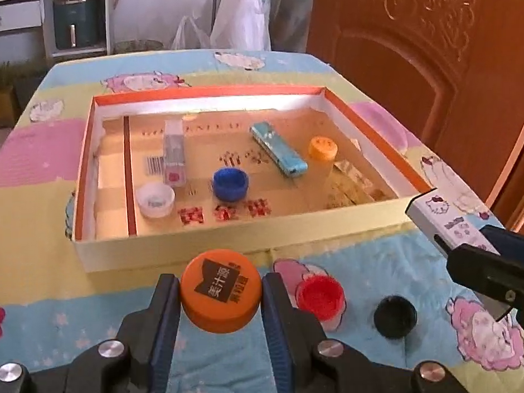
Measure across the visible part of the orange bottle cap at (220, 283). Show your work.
Physical span ≈ 3.1 cm
Edges: (220, 249), (220, 333)
Span in pixels = 333 − 249 = 84 px
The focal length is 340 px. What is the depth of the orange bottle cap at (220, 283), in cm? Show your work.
Distance = focal length × physical span / span in pixels = 340 × 3.1 / 84 = 12.5 cm
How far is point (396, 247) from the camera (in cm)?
25.8
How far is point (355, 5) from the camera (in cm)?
81.9
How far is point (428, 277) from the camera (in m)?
0.234
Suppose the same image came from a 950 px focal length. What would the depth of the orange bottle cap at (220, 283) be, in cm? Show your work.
Distance = focal length × physical span / span in pixels = 950 × 3.1 / 84 = 35.1 cm
